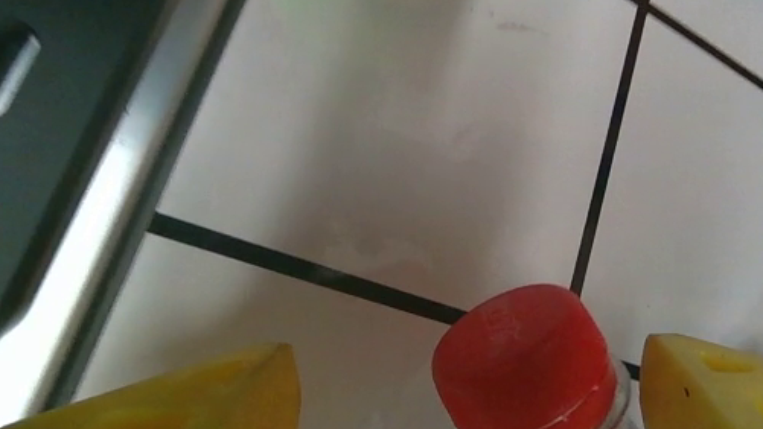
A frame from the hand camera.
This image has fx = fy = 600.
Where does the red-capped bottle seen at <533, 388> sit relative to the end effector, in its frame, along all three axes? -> 1.0 centimeters right, 0.1 centimeters down and 0.3 centimeters back
